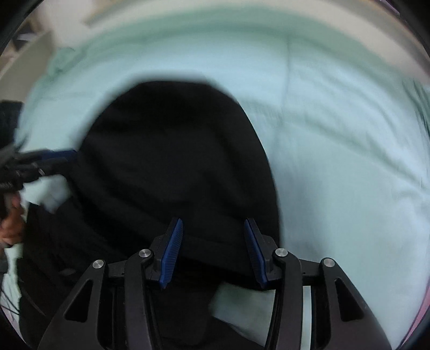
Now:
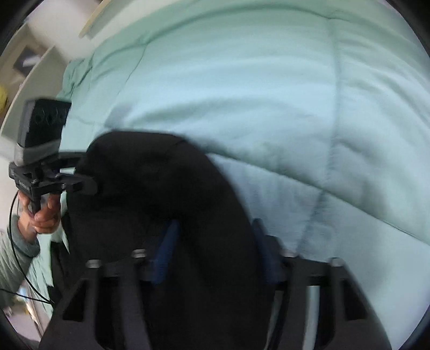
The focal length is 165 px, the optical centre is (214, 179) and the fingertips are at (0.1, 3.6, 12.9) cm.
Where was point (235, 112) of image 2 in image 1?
[223, 86]
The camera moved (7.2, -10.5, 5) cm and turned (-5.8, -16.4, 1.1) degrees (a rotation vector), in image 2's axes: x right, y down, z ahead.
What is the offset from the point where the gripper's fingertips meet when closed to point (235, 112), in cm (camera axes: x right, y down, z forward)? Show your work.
Match in image 1: (223, 86)
Lens distortion: too large to triangulate
Estimated depth ≈ 12.1 cm
Right of the camera ≈ 1.7 cm
Down from the camera ≈ -5.2 cm
Offset = (right, down, depth) − fingertips = (1.7, -5.2, 12.1) − (0.1, 3.6, 12.9) = (1.6, -8.8, -0.8) cm
Would closing now pinch that exact spot? no
